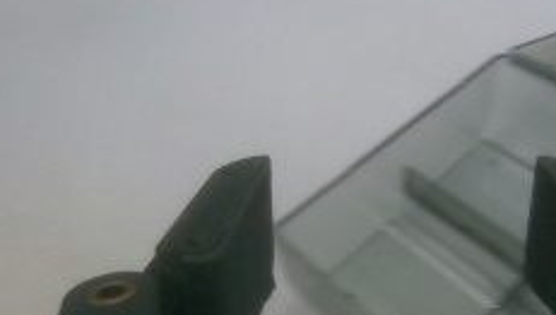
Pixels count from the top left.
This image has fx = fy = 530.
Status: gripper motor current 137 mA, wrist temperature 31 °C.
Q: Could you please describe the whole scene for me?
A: Two dark gripper fingers reach in from the lower part of the view. Beyond them, a transparent container with dividers sits on a plain, pale surface. The picture is somewhat blurry, and much of the surface is empty.
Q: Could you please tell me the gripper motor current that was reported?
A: The reported gripper motor current is 137 mA.
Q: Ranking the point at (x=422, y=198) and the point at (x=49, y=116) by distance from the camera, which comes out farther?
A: The point at (x=49, y=116)
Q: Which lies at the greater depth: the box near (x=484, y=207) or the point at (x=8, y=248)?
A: The point at (x=8, y=248)
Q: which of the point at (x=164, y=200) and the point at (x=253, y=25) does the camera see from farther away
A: The point at (x=253, y=25)
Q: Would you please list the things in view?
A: Gripper fingers, a clear divided container, a pale surface.
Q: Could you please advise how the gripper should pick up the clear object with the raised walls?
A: Gently, by one wall.
